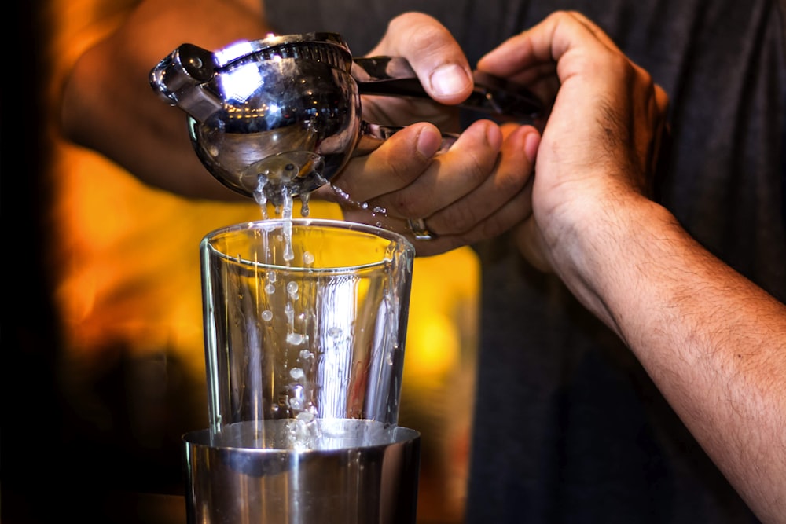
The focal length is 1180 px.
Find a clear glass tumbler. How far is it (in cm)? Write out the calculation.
Location: (304, 327)
Edge pixels: (279, 446), (323, 220)
Size in pixels = sqrt((323 - 279)^2 + (446 - 220)^2) = 230 px
Actual size ≈ 8.8 cm
Depth = focal length * actual size / size in pixels = 1180 * 8.8 / 230 = 45.1 cm
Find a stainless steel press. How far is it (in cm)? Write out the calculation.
Location: (298, 108)
Edge pixels: (169, 102), (537, 99)
Size in pixels = sqrt((537 - 169)^2 + (102 - 99)^2) = 368 px
Actual size ≈ 14.8 cm
Depth = focal length * actual size / size in pixels = 1180 * 14.8 / 368 = 47.5 cm
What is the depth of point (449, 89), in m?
0.590
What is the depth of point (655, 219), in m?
0.585
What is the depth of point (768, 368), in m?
0.501
